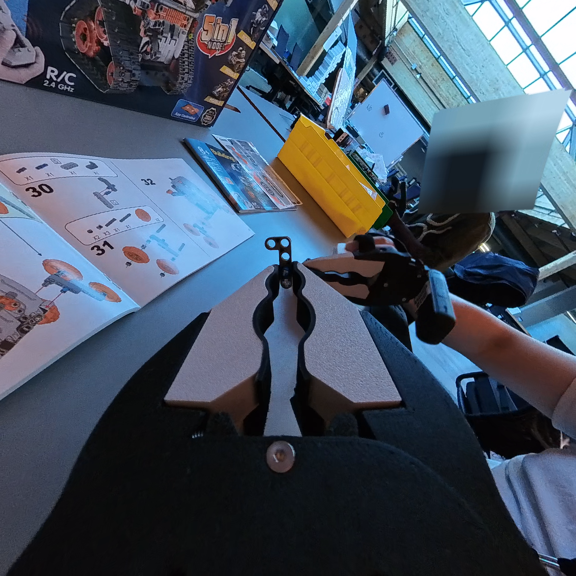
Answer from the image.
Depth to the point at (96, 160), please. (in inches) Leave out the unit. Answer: 7.8
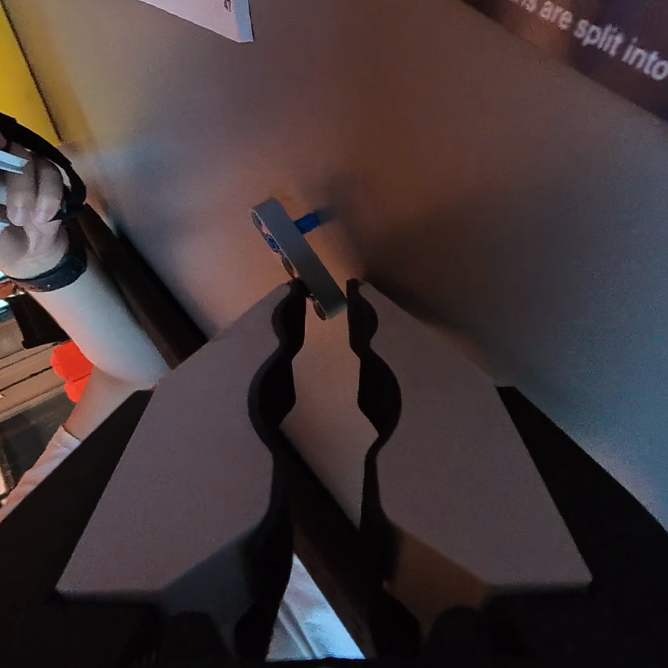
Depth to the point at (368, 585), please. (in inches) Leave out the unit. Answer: 10.2
